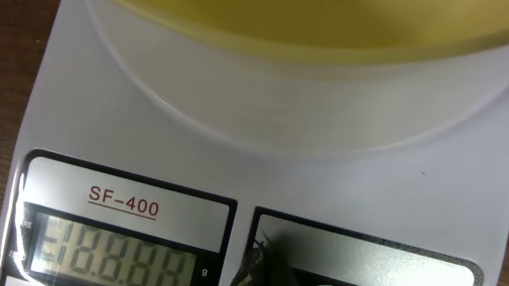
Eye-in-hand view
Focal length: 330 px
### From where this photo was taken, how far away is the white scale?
It's 10.0 centimeters away.

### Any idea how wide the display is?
1.7 centimeters, roughly.

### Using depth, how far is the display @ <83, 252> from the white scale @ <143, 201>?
I'd say 2.6 centimeters.

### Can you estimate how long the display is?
Around 5.0 centimeters long.

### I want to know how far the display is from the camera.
It's 10.2 centimeters away.

